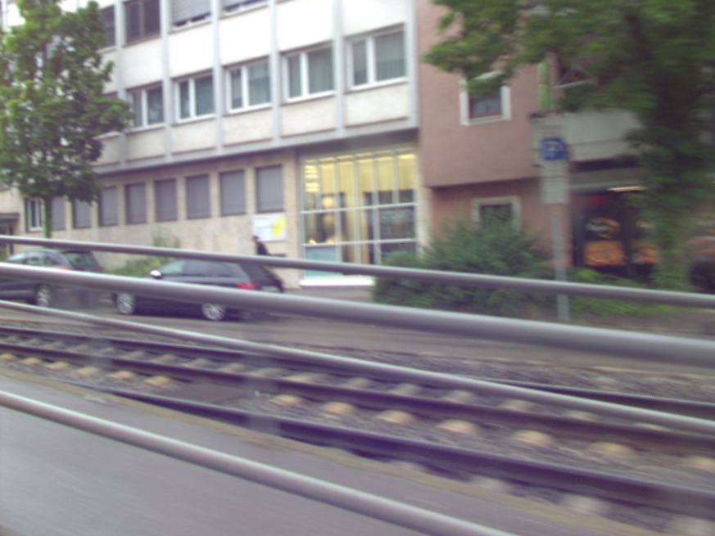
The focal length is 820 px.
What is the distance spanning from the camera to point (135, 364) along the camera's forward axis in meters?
11.8

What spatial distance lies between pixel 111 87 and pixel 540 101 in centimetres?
1341

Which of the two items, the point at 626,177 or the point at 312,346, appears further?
the point at 626,177

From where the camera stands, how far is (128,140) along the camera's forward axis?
91.3ft

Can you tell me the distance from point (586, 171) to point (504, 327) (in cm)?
324

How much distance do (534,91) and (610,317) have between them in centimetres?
686

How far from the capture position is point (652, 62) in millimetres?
15438

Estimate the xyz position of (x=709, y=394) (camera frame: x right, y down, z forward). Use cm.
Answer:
(354, 125, 930)

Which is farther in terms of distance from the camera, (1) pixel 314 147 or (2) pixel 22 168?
(2) pixel 22 168

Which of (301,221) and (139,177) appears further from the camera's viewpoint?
(139,177)

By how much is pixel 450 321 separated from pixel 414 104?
23.2 ft

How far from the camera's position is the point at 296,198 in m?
24.9

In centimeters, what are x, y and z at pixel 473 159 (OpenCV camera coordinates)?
(284, -268, 2160)

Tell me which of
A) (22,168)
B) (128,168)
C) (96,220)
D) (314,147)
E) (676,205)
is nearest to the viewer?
(676,205)

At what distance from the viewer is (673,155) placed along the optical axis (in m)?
15.6

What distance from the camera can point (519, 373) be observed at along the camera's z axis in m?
10.3

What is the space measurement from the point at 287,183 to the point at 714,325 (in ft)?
43.4

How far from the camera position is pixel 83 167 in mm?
25556

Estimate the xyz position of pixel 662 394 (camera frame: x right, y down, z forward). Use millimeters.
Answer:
(3105, 1285, 9371)

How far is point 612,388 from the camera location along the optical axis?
31.9 feet

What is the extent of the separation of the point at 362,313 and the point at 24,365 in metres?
9.72

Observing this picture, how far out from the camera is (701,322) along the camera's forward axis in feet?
50.8

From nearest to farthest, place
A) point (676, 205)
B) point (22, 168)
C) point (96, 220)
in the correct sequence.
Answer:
point (676, 205)
point (22, 168)
point (96, 220)
